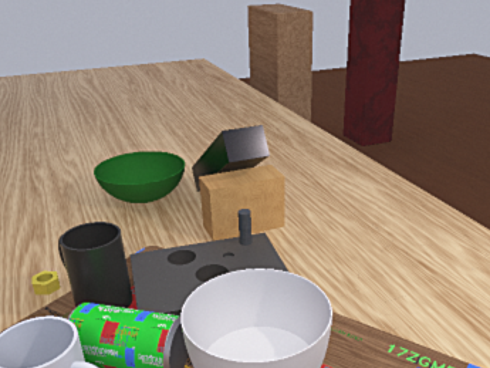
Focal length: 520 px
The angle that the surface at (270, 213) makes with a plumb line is 0 degrees.
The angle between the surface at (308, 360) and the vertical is 5 degrees.
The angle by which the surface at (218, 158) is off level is 90 degrees.
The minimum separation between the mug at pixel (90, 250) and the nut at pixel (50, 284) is 20 mm.
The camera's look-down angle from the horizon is 24 degrees.
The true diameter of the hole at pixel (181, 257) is 40 mm.
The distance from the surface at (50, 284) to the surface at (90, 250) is 136 mm.
